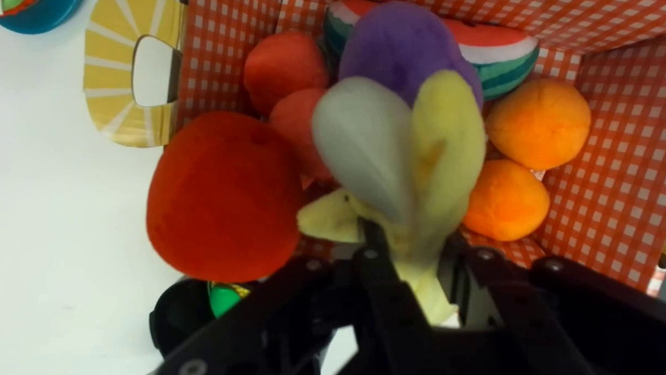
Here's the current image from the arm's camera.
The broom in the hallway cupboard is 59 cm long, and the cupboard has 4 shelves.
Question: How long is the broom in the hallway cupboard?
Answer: 59 cm

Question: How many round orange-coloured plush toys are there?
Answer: There are two round orange-coloured plush toys.

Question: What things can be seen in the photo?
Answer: There is a checked container, a banana toy in a black gripper, a watermelon toy, purple, red and orange plush toys, a black cup-like object and a blue object on a white surface.

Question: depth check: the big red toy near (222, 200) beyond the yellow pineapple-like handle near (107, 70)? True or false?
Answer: false

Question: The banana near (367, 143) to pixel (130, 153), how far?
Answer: approximately 24.6 cm

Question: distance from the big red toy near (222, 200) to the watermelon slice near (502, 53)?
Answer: approximately 17.6 cm

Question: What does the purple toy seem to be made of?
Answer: It seems to be made of soft plush fabric.

